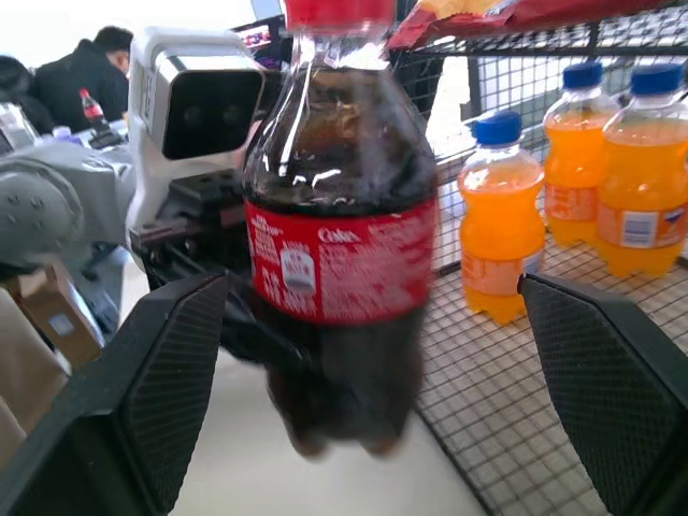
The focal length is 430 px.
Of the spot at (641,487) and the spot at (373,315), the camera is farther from the spot at (373,315).
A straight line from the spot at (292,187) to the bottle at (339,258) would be 0.9 inches long.
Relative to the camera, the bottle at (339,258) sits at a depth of 4.5 inches.
